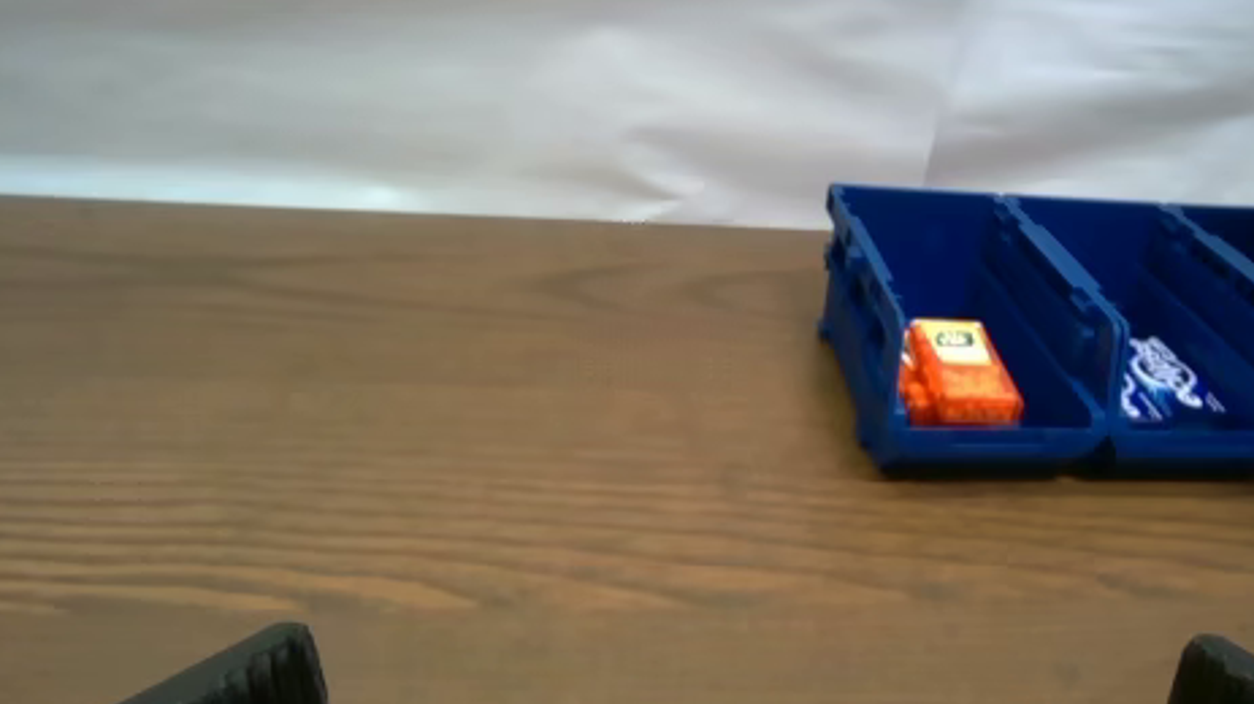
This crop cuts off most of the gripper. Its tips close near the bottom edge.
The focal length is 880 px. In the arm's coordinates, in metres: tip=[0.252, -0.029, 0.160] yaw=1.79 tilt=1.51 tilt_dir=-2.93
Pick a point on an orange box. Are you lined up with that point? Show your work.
Orange box: at (960, 372)
Where the gripper would land if it went straight down: below the image
Offset right in the image ≈ 0.097 m
Offset up in the image ≈ 0.276 m
Image right, in the arm's axes = (cos(yaw), sin(yaw)) = (cos(1.79), sin(1.79)) = (-0.217, 0.976)
Image up, in the arm's axes = (-sin(yaw), cos(yaw)) = (-0.976, -0.217)
Move = offset right * image right + offset up * image up = 0.097 * (-0.217, 0.976) + 0.276 * (-0.976, -0.217) = (-0.290, 0.035) m
Target = tip + move = (0.252, -0.029) + (-0.290, 0.035) = (-0.038, 0.006) m
Length of the move = sqrt((-0.290)^2 + 0.035^2) = 0.292 m
Lined up (within 0.02 m)? 0.292 >= 0.02, so no
